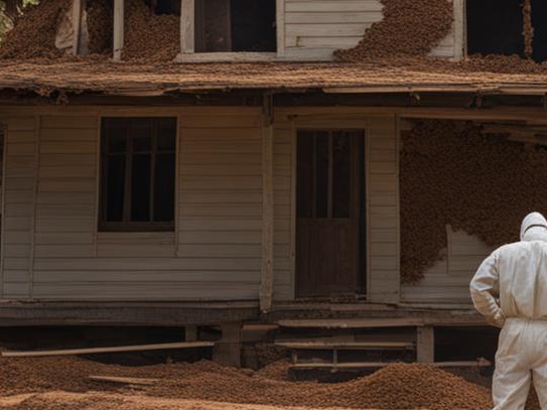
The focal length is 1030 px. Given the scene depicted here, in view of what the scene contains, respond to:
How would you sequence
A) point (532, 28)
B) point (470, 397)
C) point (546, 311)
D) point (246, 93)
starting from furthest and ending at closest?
point (532, 28), point (246, 93), point (470, 397), point (546, 311)

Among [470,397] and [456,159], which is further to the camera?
[456,159]

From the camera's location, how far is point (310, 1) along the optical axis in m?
15.5

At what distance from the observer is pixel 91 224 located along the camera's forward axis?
14.4 m

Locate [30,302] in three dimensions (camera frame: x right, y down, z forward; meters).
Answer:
(-3.21, 1.29, 13.83)

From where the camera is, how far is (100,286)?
14.3 meters

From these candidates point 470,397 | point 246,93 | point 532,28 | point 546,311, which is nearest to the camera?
point 546,311

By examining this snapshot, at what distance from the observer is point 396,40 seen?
15.2m

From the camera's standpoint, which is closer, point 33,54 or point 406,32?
point 406,32

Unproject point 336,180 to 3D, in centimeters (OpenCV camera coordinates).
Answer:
(90, -34, 1443)

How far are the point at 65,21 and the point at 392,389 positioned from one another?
971 centimetres

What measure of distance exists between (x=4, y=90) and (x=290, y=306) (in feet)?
14.9

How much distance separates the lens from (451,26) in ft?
49.7

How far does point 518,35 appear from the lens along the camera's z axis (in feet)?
53.9

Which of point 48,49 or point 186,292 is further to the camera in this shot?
point 48,49

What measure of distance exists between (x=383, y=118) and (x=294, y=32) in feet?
7.44

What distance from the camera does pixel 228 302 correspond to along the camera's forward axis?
13557mm

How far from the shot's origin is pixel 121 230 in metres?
14.4

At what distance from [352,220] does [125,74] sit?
3.72 metres

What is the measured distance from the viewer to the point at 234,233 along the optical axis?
46.6 ft

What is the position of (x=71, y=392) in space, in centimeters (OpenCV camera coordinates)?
(-221, 204, 1145)

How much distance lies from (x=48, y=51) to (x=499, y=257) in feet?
39.9

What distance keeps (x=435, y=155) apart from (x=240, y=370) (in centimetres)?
393
